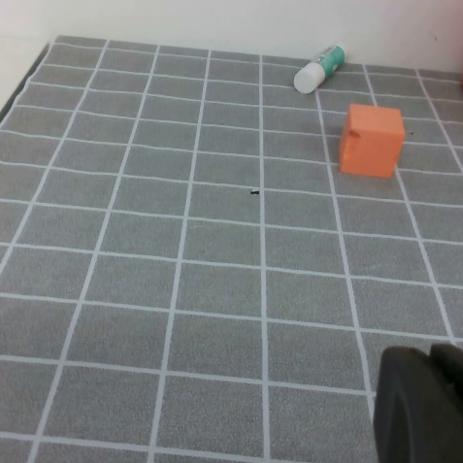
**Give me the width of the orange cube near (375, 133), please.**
4 centimetres

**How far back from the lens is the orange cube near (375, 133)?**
41 centimetres

